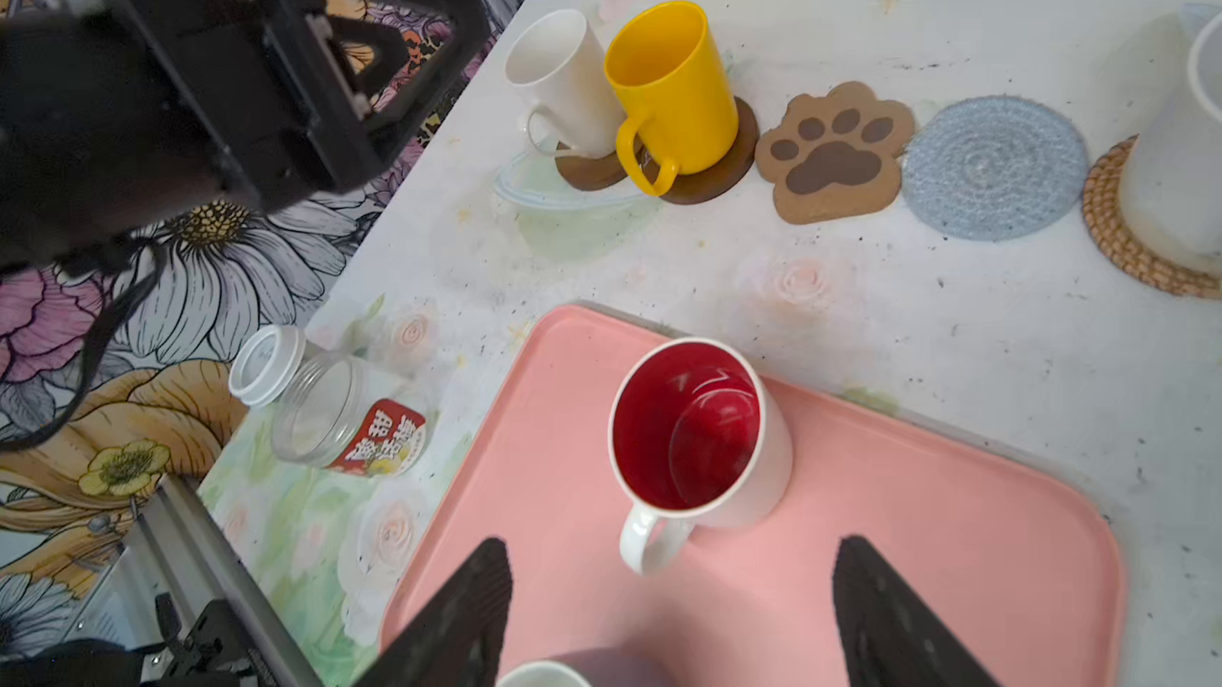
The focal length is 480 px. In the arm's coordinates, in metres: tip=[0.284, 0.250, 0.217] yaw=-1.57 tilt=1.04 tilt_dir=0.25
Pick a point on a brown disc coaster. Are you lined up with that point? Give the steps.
Brown disc coaster: at (706, 185)
Spot straight below the gripper: (817, 573)
Offset right in the image ≈ -0.048 m
Offset up in the image ≈ 0.267 m
Image right, in the arm's axes = (cos(yaw), sin(yaw)) = (cos(-1.57), sin(-1.57)) = (0.001, -1.000)
Image up, in the arm's axes = (-sin(yaw), cos(yaw)) = (1.000, 0.001)
Move = offset right × image right + offset up × image up = -0.048 × (0.001, -1.000) + 0.267 × (1.000, 0.001) = (0.267, 0.048) m
Target = tip + move = (0.284, 0.250) + (0.267, 0.048) = (0.551, 0.298) m
Length of the move = √(0.267² + 0.048²) = 0.271 m
Lined up (within 0.02 m)? 0.271 ≥ 0.02, so no
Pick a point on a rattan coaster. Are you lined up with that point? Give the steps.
Rattan coaster: at (1138, 262)
Spot straight below the gripper: (817, 573)
Offset right in the image ≈ 0.193 m
Offset up in the image ≈ 0.136 m
Image right, in the arm's axes = (cos(yaw), sin(yaw)) = (cos(-1.57), sin(-1.57)) = (0.001, -1.000)
Image up, in the arm's axes = (-sin(yaw), cos(yaw)) = (1.000, 0.001)
Move = offset right × image right + offset up × image up = 0.193 × (0.001, -1.000) + 0.136 × (1.000, 0.001) = (0.136, -0.193) m
Target = tip + move = (0.284, 0.250) + (0.136, -0.193) = (0.420, 0.057) m
Length of the move = √(0.136² + (-0.193)²) = 0.236 m
Lined up (within 0.02 m)? 0.236 ≥ 0.02, so no
